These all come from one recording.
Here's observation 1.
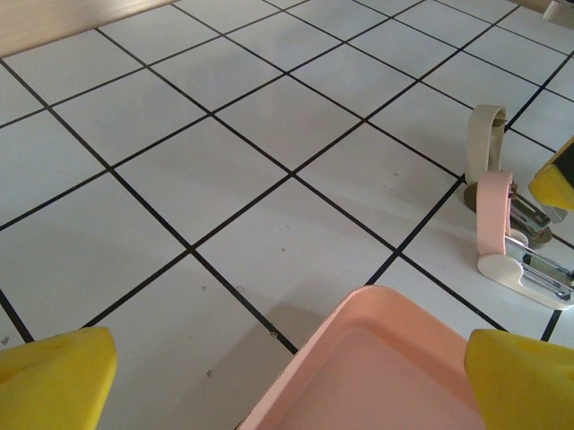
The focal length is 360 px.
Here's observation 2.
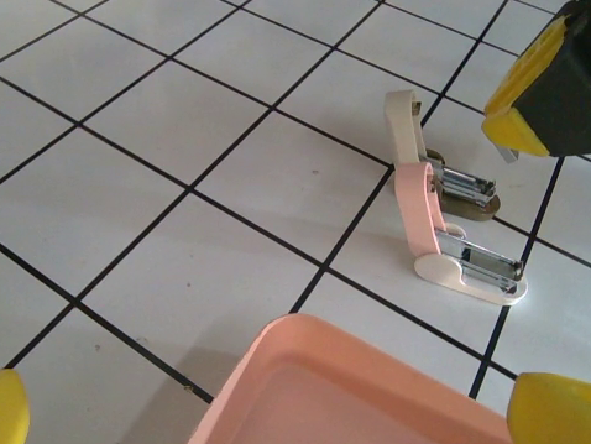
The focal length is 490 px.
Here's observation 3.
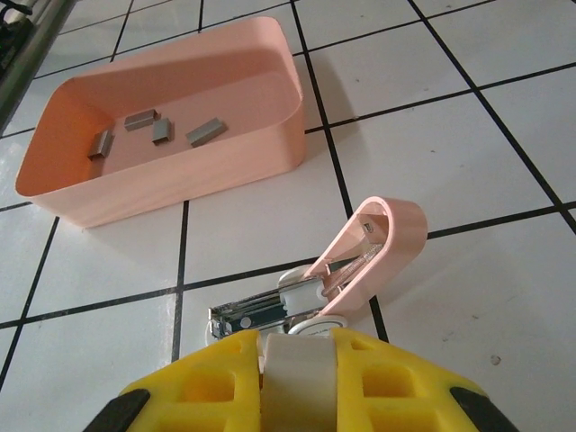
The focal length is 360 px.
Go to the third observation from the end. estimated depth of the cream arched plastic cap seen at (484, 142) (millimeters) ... 239
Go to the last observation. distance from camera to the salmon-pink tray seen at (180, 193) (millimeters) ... 224
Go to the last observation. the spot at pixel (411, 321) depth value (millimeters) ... 159
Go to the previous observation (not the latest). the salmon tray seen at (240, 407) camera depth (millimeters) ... 230
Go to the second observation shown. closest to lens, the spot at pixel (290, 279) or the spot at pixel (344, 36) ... spot at pixel (290, 279)
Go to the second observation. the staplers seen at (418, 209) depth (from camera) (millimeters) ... 256
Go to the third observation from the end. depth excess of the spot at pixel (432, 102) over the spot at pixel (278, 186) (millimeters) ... 80
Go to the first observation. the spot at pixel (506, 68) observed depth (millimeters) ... 406
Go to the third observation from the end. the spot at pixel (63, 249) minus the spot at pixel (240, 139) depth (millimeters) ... -73
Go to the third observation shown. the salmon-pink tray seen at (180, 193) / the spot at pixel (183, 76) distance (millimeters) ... 117
